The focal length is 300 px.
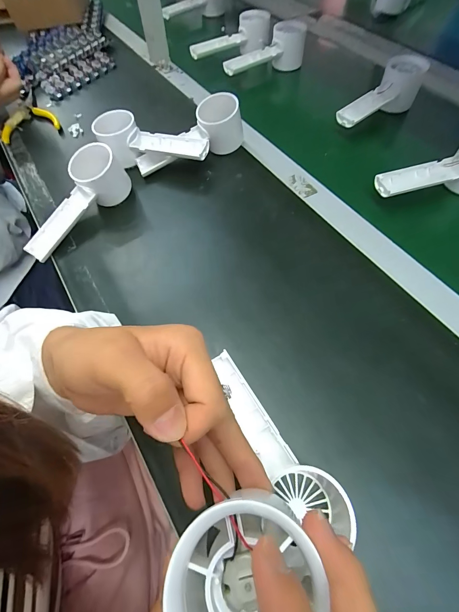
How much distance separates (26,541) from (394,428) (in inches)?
10.68

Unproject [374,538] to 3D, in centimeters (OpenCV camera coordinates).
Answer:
(10.9, 17.4, 22.3)

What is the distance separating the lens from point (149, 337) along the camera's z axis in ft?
0.49

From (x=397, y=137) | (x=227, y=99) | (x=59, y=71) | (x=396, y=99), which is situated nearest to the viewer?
(x=227, y=99)

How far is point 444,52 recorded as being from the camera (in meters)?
0.59

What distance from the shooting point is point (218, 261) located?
349mm

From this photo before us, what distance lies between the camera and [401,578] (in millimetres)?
210

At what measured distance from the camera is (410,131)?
48.4 centimetres

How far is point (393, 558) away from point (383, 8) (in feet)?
3.00

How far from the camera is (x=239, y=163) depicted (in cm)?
41.9

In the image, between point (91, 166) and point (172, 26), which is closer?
point (91, 166)

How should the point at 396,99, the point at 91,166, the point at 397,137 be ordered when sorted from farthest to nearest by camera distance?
1. the point at 397,137
2. the point at 396,99
3. the point at 91,166

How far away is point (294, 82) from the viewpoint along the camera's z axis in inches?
21.61

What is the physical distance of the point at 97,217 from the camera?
0.39 meters

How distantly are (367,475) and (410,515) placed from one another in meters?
0.04

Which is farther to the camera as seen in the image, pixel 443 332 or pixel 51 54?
pixel 51 54

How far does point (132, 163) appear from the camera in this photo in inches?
16.68

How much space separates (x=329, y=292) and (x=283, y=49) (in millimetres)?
478

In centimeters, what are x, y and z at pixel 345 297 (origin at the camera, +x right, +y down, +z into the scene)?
(11.5, -0.8, 29.6)

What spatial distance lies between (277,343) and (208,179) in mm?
249

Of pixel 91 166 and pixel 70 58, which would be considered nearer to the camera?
pixel 91 166

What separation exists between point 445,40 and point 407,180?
504 mm

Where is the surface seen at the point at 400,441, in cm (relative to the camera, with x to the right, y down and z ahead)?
(14.4, 11.4, 25.0)
